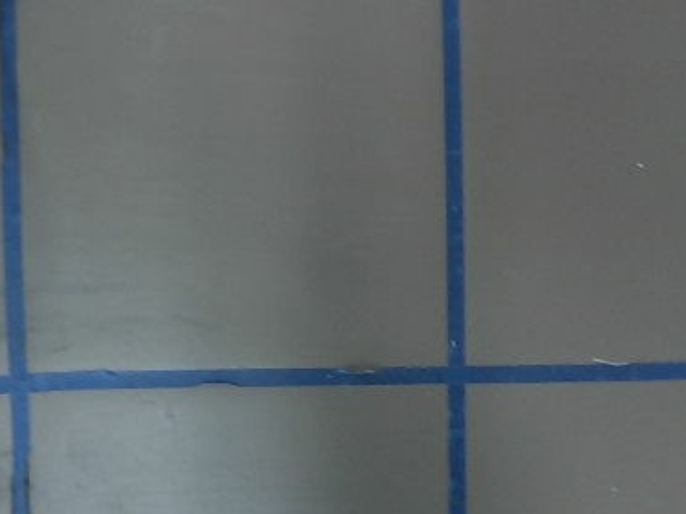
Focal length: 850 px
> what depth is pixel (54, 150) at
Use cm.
45.6 centimetres or so.
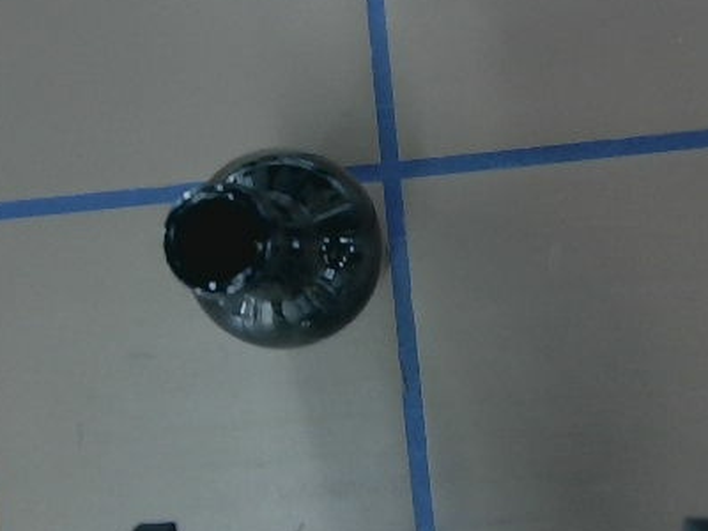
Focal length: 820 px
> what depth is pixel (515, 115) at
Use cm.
44.0 centimetres or so.
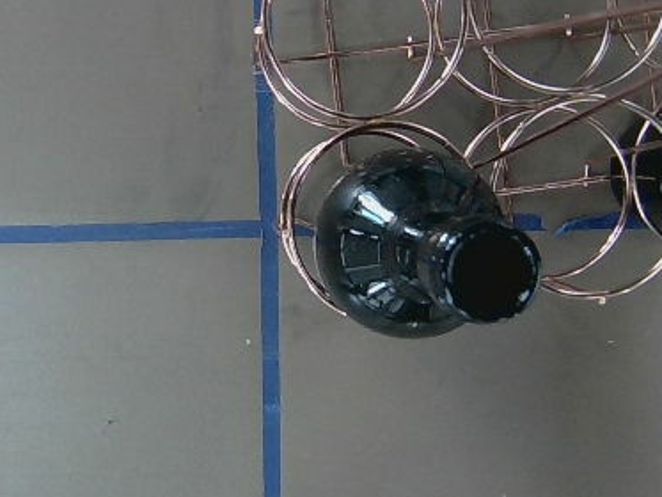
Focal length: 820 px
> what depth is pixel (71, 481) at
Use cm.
46.6 centimetres or so.
